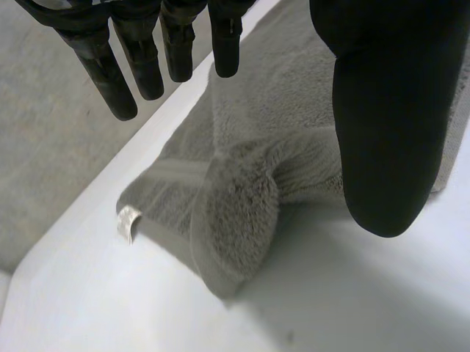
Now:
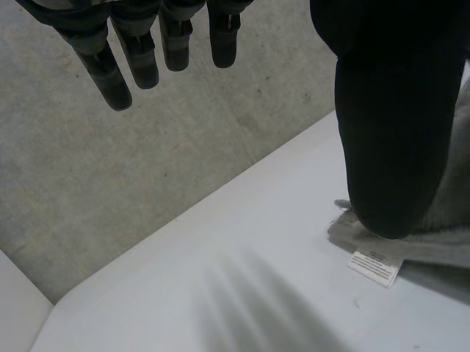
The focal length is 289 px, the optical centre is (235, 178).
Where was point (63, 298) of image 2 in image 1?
[19, 266]
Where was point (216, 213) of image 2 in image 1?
[154, 139]
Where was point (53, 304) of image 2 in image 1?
[10, 275]
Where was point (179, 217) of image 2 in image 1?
[118, 154]
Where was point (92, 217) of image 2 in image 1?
[19, 177]
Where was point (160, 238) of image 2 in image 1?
[104, 180]
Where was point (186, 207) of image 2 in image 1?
[123, 143]
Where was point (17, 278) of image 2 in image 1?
out of view
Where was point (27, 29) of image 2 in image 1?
out of view
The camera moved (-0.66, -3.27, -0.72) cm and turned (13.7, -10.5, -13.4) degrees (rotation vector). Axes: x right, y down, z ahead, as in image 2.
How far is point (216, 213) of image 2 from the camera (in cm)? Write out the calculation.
Same point in image 1: (154, 139)
Lens distortion: small
Without the rotation = (154, 139) rotated by (-13.7, 10.5, 13.4) degrees = (212, 197)
Disparity in y = 197 - 213 = -16 px
Pixels from centre = 197 - 178 = 19 px
Depth = (focal length * move down - pixels from centre * move ahead) / disparity = (289 * (-3.27) - 19 * (-0.72)) / (-16) = (-945.03 - (-13.68)) / (-16) = -931.35 / (-16) = 58.2 cm
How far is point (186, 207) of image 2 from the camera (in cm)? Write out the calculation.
Same point in image 1: (123, 143)
Lens distortion: small
Without the rotation = (123, 143) rotated by (-13.7, 10.5, 13.4) degrees = (183, 194)
Disparity in y = 194 - 207 = -13 px
Pixels from centre = 194 - 178 = 16 px
Depth = (focal length * move down - pixels from centre * move ahead) / disparity = (289 * (-3.27) - 16 * (-0.72)) / (-13) = (-945.03 - (-11.52)) / (-13) = -933.51 / (-13) = 71.8 cm
